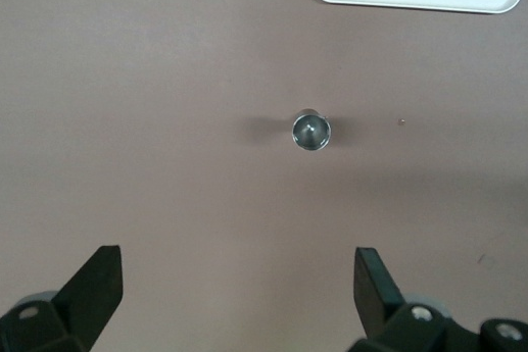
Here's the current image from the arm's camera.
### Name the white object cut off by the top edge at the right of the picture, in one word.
Tray

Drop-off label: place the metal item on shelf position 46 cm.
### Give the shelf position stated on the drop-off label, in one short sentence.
The shelf position on the label is 46 cm.

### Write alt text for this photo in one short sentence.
A small shiny metal object sits on a plain pale surface, with black gripper fingers at the bottom corners.

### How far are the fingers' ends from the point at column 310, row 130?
17.0 inches.

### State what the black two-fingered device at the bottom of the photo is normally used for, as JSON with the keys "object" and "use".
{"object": "gripper", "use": "grasping and holding objects"}

